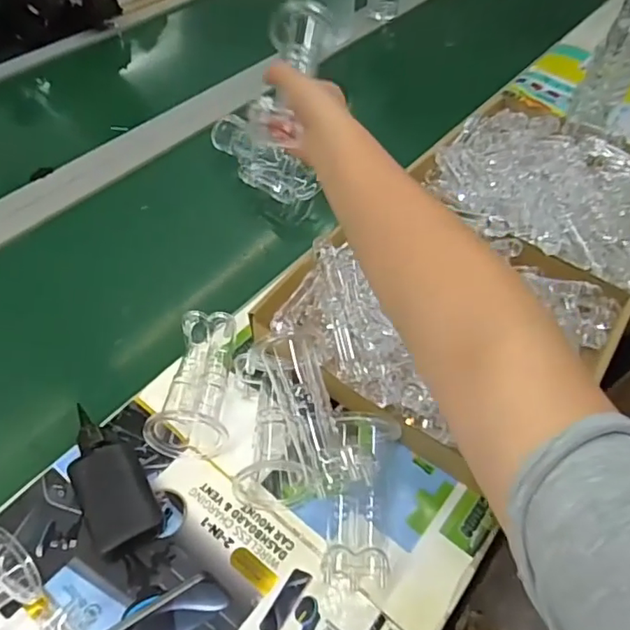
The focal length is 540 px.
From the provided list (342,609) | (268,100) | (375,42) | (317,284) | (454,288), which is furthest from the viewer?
(375,42)

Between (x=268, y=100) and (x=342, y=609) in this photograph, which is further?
(x=268, y=100)

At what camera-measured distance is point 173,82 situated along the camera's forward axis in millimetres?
1385

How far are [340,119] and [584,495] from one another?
32.3cm

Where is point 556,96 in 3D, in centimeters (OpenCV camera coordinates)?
(42.3, -38.4, 94.3)

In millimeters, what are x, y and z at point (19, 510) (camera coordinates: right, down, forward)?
(-251, 167, 457)

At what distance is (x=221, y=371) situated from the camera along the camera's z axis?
0.518m

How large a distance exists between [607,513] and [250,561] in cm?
30.2

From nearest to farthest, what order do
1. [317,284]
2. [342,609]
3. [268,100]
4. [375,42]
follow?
[342,609], [268,100], [317,284], [375,42]

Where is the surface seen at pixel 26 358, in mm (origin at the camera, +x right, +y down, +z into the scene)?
(-454, 69, 846)

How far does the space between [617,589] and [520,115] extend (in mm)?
734

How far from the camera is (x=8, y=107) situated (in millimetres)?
1030

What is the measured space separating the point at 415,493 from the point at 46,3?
1.080 metres

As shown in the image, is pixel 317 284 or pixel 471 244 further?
pixel 317 284

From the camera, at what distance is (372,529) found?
1.426 ft

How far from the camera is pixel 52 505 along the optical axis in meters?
0.461

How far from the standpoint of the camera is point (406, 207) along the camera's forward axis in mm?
359

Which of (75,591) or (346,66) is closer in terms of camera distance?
(75,591)

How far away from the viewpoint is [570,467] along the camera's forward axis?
0.781ft

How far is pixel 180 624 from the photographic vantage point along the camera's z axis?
1.333 ft

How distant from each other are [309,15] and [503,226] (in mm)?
299

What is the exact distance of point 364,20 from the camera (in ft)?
3.655

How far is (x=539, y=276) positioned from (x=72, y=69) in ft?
3.169
